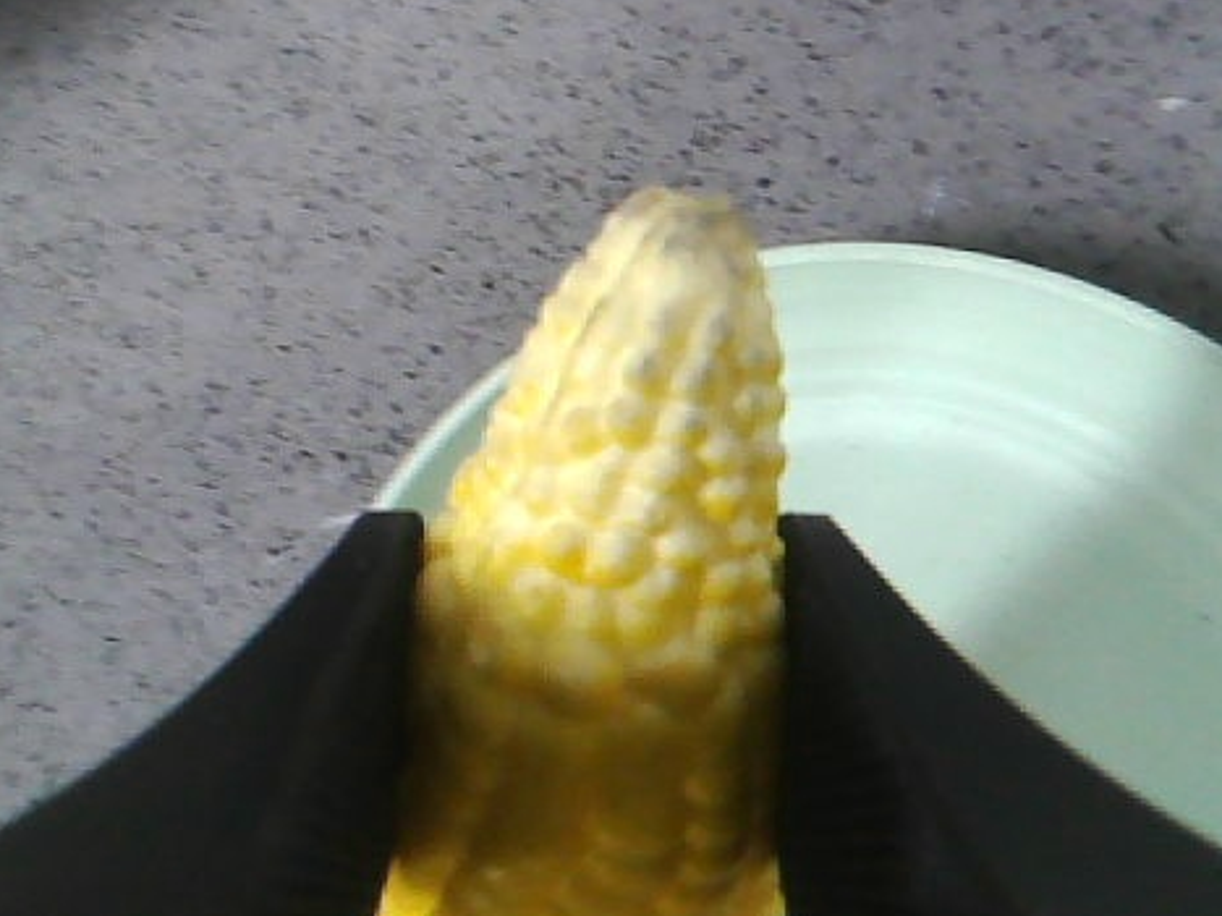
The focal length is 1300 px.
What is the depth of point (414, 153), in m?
0.27
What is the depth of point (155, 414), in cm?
27.6
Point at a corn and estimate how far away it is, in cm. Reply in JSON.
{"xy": [597, 600], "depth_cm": 9.9}
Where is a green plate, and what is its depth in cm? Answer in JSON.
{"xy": [1181, 569], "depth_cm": 18.3}
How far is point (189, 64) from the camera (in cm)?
29.6
